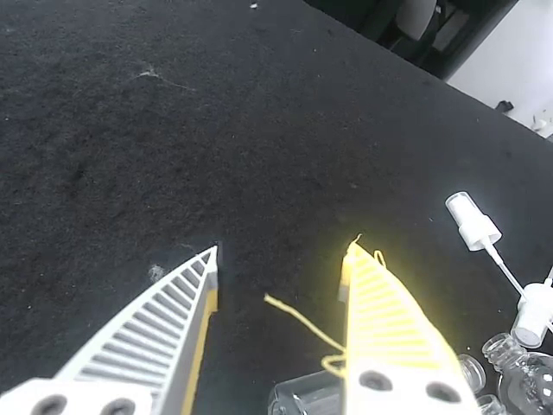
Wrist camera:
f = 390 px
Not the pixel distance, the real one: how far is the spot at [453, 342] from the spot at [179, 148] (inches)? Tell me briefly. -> distance from the spot at [453, 342] to the spot at [179, 148] is roughly 8 inches
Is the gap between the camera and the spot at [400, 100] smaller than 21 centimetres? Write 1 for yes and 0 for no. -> 0
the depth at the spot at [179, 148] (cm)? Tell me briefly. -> The camera is separated from the spot at [179, 148] by 25 centimetres.
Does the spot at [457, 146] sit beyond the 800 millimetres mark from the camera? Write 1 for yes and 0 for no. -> 0
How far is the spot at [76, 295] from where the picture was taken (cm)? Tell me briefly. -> The spot at [76, 295] appears at a camera distance of 19 centimetres.
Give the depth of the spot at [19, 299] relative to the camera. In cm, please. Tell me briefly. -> The estimated depth of the spot at [19, 299] from the camera is 18 centimetres.
